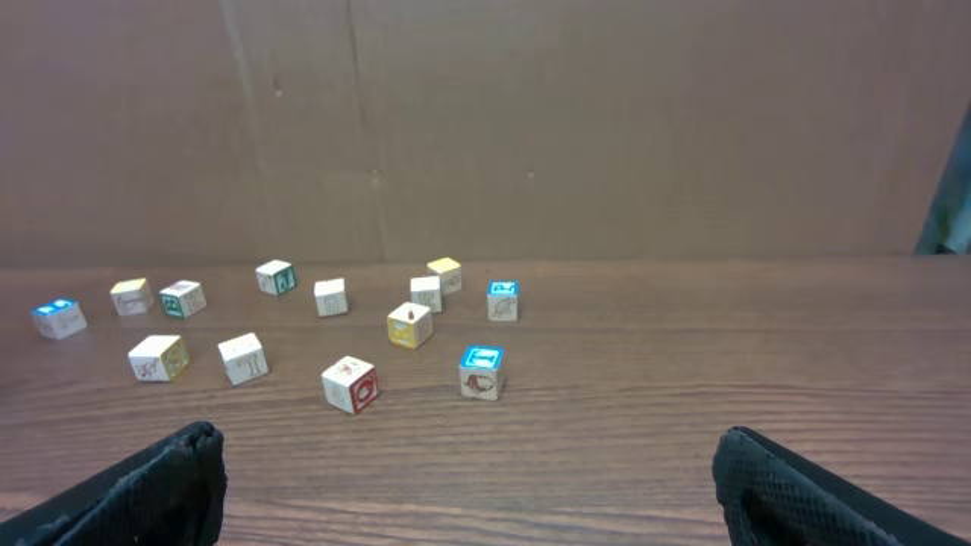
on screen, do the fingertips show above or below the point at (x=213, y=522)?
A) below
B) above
B)
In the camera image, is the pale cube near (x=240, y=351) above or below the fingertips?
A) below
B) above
B)
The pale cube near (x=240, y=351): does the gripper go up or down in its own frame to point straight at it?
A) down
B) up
A)
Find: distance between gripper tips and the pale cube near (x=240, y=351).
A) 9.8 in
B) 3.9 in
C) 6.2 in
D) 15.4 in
D)
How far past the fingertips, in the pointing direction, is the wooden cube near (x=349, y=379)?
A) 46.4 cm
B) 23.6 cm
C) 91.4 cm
B)
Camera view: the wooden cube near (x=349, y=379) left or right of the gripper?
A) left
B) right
A)
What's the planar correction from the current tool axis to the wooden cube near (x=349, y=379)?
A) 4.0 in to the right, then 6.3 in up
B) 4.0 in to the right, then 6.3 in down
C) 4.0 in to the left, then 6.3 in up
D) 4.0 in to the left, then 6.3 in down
D)
